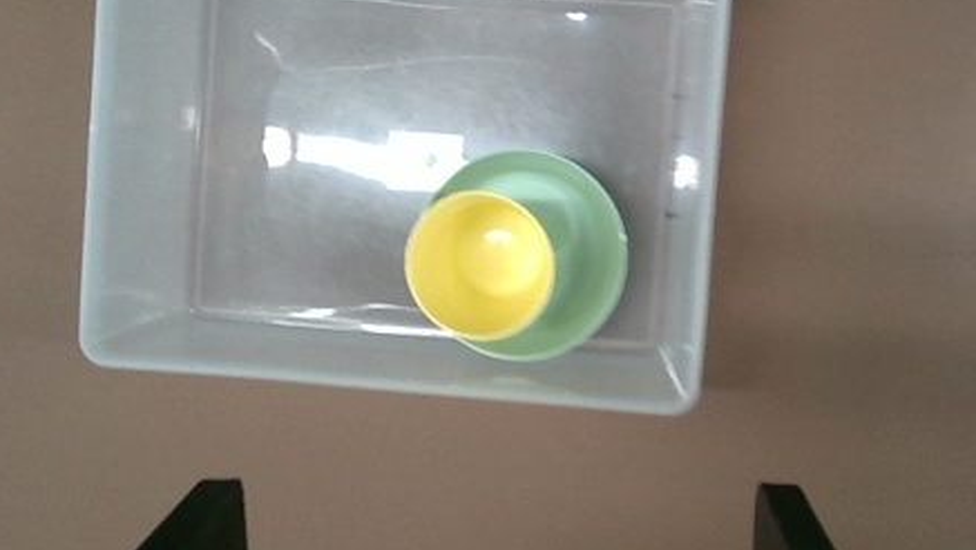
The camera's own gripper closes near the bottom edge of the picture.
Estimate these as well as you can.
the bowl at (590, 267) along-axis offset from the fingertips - 31.7 cm.
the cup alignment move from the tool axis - Left by 2.8 cm, up by 0.9 cm.
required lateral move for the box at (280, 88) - Left.
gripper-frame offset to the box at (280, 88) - Left by 16.1 cm, up by 10.4 cm, forward by 38.5 cm.
